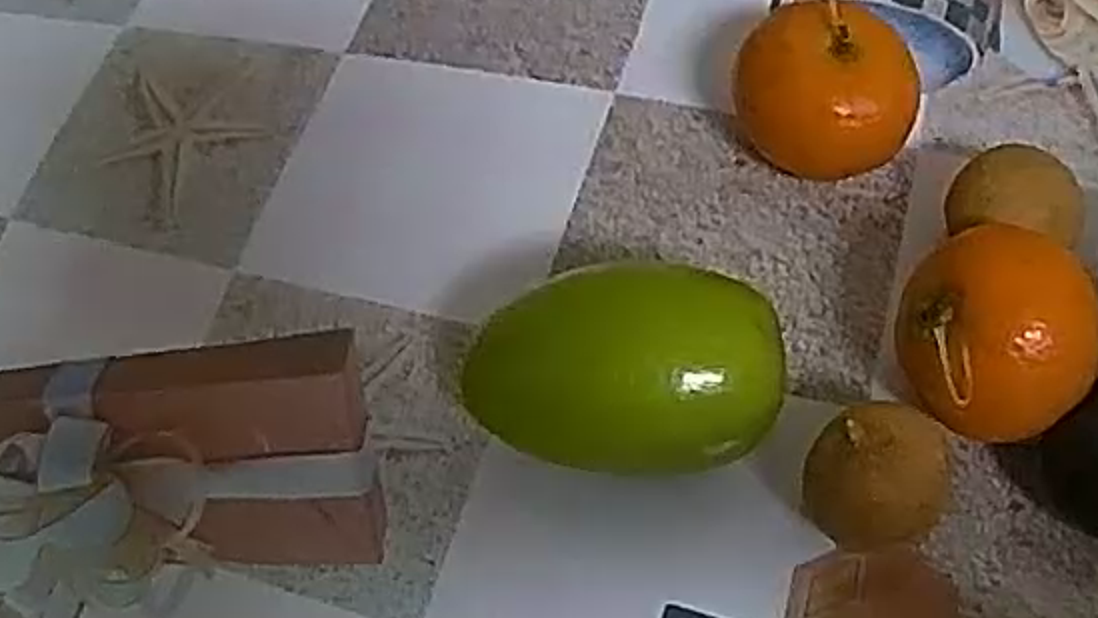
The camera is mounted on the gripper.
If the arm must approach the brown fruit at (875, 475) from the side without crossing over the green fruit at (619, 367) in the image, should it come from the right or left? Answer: right
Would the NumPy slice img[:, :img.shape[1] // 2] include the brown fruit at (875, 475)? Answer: no
